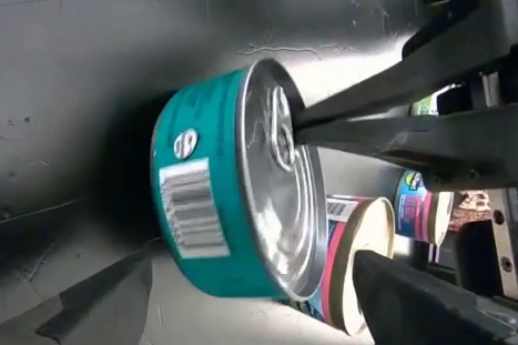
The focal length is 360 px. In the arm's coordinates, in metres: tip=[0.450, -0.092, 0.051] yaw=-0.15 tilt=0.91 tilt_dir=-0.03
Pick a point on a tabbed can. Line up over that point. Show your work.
Tabbed can: pixel (359, 215)
Going straight down, the gripper lands at: (238, 259)
Gap right in the image ≈ 0.108 m
Gap up in the image ≈ -0.011 m, after correcting for the viewing angle (in raw pixels, the point is above the landing spot)
Image right, in the arm's axes = (cos(yaw), sin(yaw)) = (cos(-0.15), sin(-0.15)) = (0.989, -0.149)
Image up, in the arm's axes = (-sin(yaw), cos(yaw)) = (0.149, 0.989)
Move = gap right × image right + gap up × image up = 0.108 × (0.989, -0.149) + (-0.011) × (0.149, 0.989) = (0.105, -0.027) m
Goal = tip + move = (0.450, -0.092) + (0.105, -0.027) = (0.555, -0.119) m
Length of the move = √(0.105² + (-0.027)²) = 0.108 m
Lined up before the move (within 0.02 m)? 0.108 ≥ 0.02, so no
